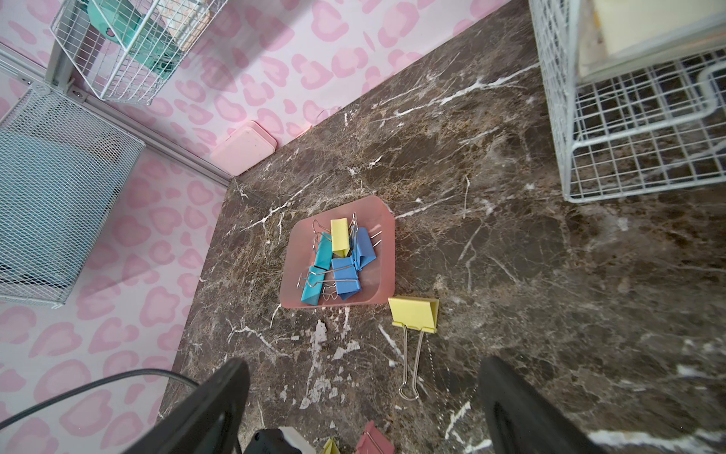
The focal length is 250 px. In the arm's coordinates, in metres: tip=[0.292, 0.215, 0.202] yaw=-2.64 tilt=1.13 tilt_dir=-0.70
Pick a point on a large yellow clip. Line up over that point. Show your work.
Large yellow clip: pixel (414, 314)
Going straight down, the gripper lands at: (492, 384)
Offset right in the picture ≈ -0.059 m
Offset up in the picture ≈ 0.061 m
Picture right, in the arm's axes = (cos(yaw), sin(yaw)) = (cos(-2.64), sin(-2.64)) = (-0.877, -0.481)
Picture up, in the arm's axes = (-sin(yaw), cos(yaw)) = (0.481, -0.877)
Move = offset right × picture right + offset up × picture up = -0.059 × (-0.877, -0.481) + 0.061 × (0.481, -0.877) = (0.081, -0.025) m
Target = tip + move = (0.292, 0.215) + (0.081, -0.025) = (0.373, 0.190) m
Length of the move = √(0.081² + (-0.025)²) = 0.085 m
Lined up before the move (within 0.02 m)? 0.085 ≥ 0.02, so no
